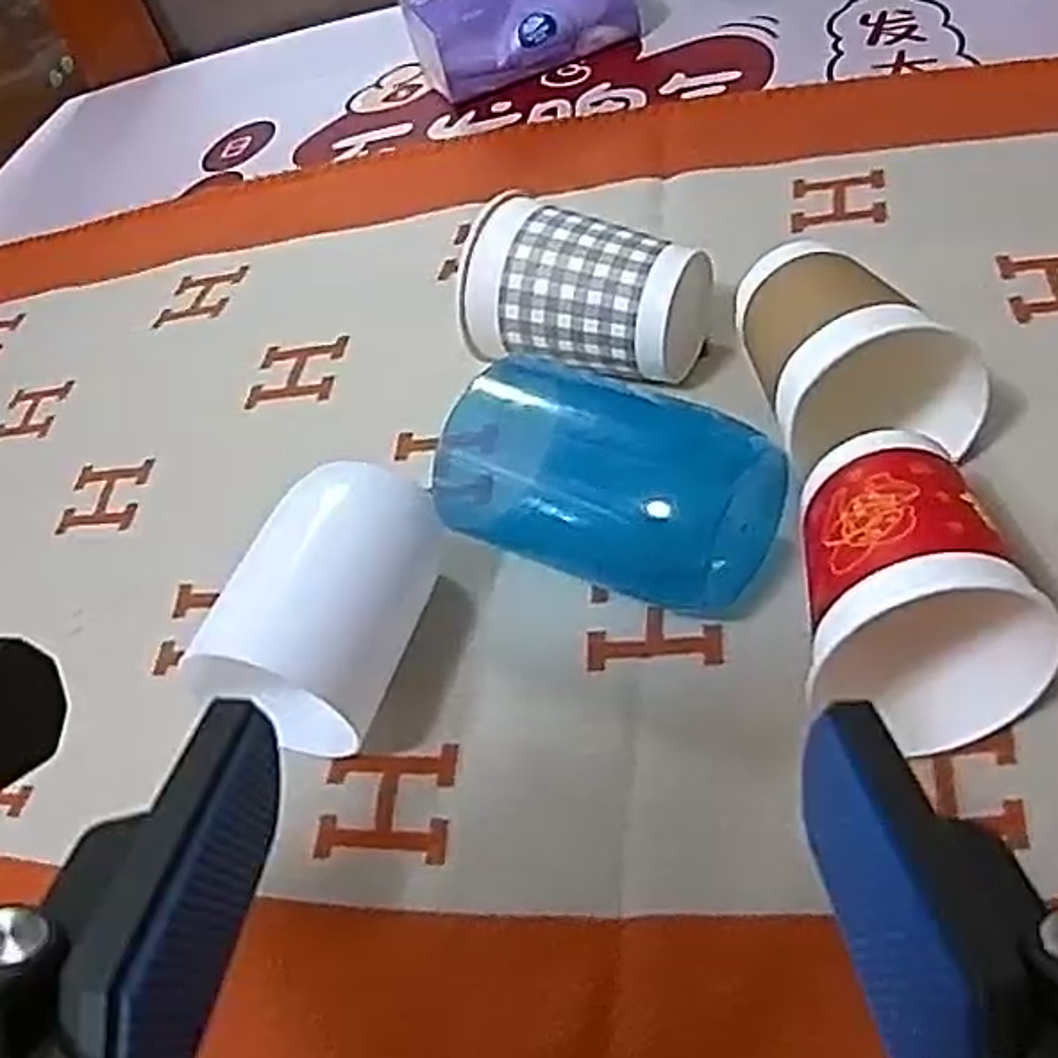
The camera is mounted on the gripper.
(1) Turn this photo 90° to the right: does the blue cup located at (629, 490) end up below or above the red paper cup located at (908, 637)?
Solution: above
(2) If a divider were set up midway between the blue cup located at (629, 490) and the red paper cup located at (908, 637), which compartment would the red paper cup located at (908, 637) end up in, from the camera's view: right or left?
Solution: right
